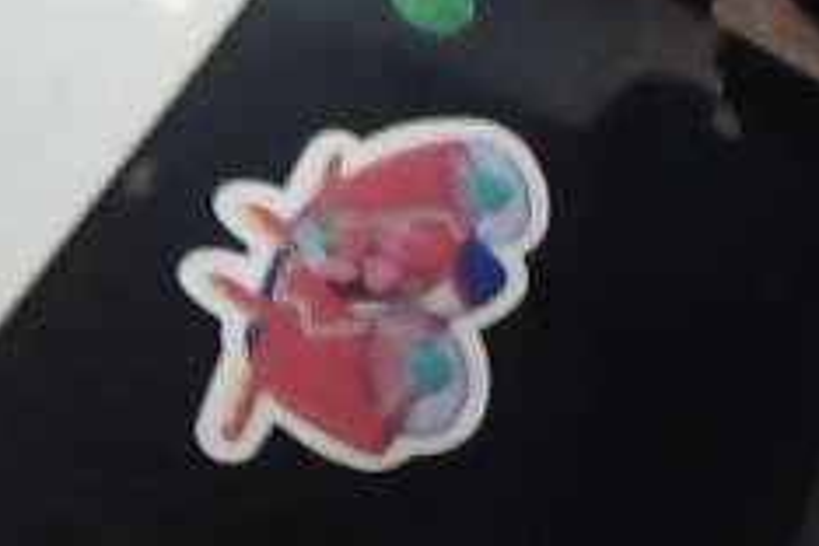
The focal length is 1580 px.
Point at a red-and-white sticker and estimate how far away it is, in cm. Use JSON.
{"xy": [365, 288], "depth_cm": 16.1}
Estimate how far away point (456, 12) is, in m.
0.182
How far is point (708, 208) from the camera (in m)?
0.178
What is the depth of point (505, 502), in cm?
15.4
